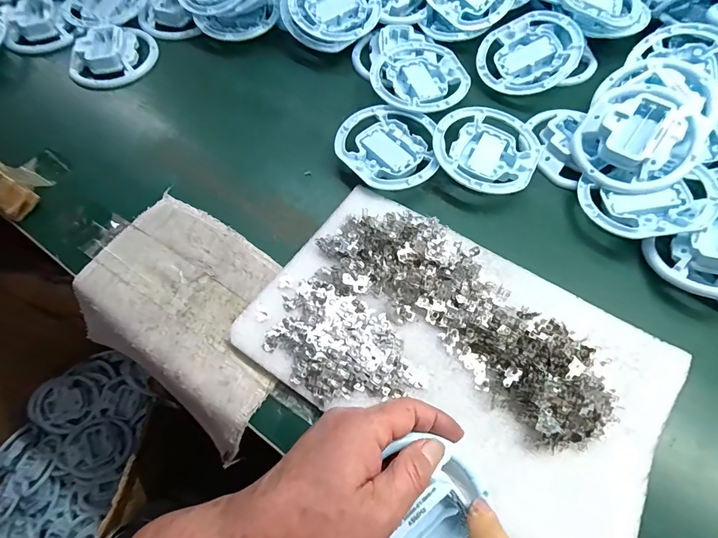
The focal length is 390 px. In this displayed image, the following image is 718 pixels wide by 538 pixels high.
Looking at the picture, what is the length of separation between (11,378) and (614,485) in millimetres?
943

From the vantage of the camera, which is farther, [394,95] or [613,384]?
[394,95]

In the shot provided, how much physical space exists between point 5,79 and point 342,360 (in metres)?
0.603

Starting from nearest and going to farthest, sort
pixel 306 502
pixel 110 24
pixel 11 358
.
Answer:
pixel 306 502 < pixel 110 24 < pixel 11 358

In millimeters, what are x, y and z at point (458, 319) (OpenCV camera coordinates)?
(78, 39, 308)

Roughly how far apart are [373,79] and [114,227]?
30.2 centimetres

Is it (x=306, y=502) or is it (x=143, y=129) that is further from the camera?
(x=143, y=129)

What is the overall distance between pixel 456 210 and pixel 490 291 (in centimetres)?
9.3

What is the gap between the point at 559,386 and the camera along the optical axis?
27.9 centimetres

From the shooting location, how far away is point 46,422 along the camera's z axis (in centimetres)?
76.2

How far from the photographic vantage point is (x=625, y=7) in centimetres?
45.8

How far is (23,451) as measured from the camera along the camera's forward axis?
77.6cm

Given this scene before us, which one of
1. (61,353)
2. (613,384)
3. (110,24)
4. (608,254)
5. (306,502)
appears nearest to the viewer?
(306,502)

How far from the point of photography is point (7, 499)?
2.453 ft

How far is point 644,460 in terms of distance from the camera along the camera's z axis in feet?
0.894

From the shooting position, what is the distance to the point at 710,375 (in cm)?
31.7

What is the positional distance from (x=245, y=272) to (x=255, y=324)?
56 millimetres

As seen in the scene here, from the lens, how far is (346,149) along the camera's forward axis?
1.267 feet

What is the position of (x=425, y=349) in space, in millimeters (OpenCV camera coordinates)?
(52, 63, 306)

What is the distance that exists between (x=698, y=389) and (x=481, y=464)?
0.194 meters

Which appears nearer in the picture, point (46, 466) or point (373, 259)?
point (373, 259)

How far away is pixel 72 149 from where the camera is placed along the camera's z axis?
0.446 m

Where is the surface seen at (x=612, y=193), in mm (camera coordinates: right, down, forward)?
(236, -70, 365)
